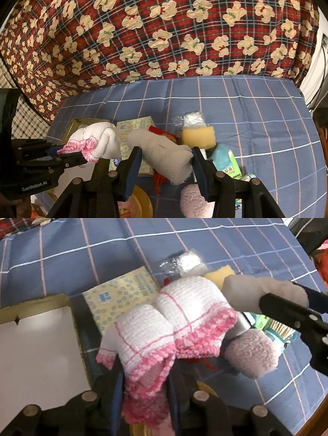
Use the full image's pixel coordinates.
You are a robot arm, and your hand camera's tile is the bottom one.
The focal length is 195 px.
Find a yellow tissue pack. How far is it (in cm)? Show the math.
Pixel: (119, 296)
Endpoints: (92, 314), (151, 277)
Span in the image = sqrt((151 - 92)^2 + (314 - 277)^2) = 70 px
Actual span: about 9.0 cm
Depth = focal length * actual span / span in the image = 195 * 9.0 / 70 = 25.1 cm
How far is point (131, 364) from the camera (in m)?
0.10
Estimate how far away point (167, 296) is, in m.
0.11
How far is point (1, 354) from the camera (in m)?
0.22
